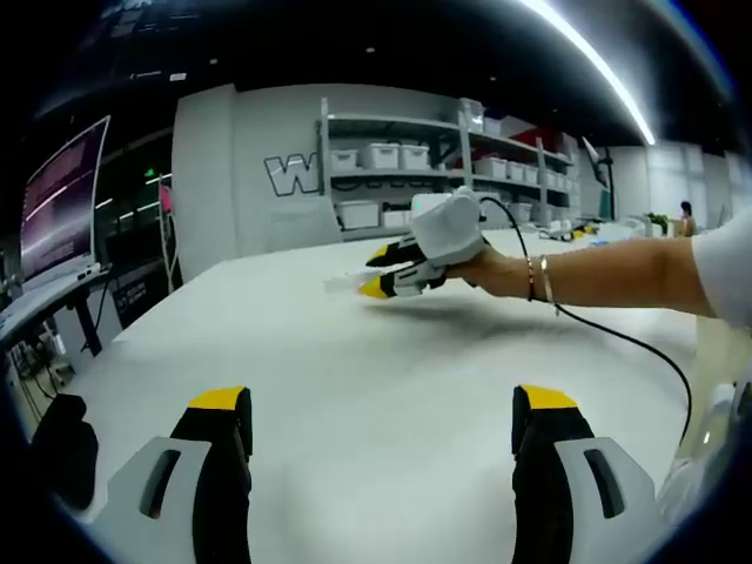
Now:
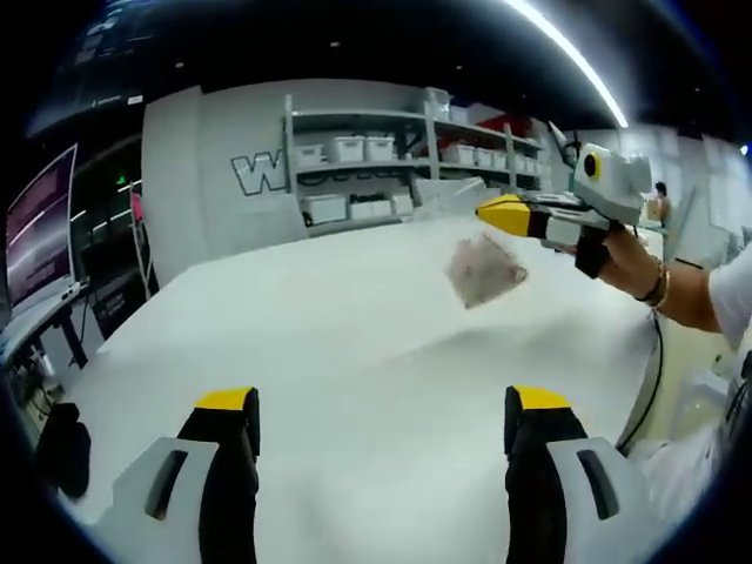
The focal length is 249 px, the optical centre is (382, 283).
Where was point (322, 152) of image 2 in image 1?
[357, 157]
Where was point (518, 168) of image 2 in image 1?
[549, 184]
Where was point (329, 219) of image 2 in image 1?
[361, 225]
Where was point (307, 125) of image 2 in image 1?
[342, 129]
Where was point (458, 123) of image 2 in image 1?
[491, 136]
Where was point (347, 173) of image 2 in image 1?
[380, 180]
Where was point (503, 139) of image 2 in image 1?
[535, 153]
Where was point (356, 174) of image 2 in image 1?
[389, 182]
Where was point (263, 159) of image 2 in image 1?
[297, 161]
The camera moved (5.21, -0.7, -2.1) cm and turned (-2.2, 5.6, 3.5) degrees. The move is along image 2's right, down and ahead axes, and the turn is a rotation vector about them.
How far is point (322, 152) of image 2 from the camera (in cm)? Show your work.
In image 1: (357, 157)
Lens distortion: too large to triangulate
Depth by eye ≈ 215.9 cm
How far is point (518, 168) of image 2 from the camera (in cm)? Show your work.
In image 1: (549, 184)
Lens distortion: too large to triangulate
Depth by eye ≈ 320.5 cm
